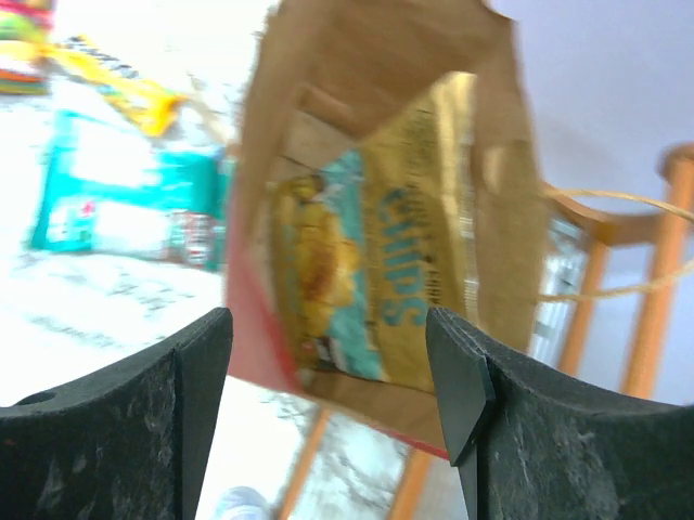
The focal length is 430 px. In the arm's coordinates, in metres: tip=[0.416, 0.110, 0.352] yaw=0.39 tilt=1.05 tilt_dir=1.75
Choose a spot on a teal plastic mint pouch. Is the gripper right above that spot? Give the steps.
Teal plastic mint pouch: pixel (126, 195)
Where the gripper would land: (231, 319)
Gap right in the image ≈ -0.105 m
Gap up in the image ≈ 0.117 m
Image right, in the arm's axes = (cos(yaw), sin(yaw)) = (cos(0.39), sin(0.39)) = (0.925, 0.380)
Image up, in the arm's axes = (-sin(yaw), cos(yaw)) = (-0.380, 0.925)
Move = gap right × image right + gap up × image up = -0.105 × (0.925, 0.380) + 0.117 × (-0.380, 0.925) = (-0.142, 0.068) m
Target = tip + move = (0.416, 0.110) + (-0.142, 0.068) = (0.274, 0.178) m
Distance to move = √((-0.142)² + 0.068²) = 0.157 m
Lined up (within 0.02 m)? 0.157 ≥ 0.02, so no
